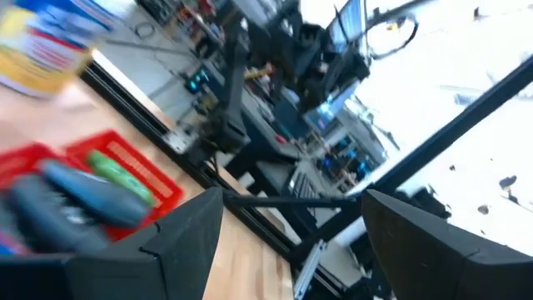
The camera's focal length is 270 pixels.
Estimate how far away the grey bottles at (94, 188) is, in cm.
30.8
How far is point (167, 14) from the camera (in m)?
4.396
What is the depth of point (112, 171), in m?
0.367
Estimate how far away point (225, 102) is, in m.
0.627
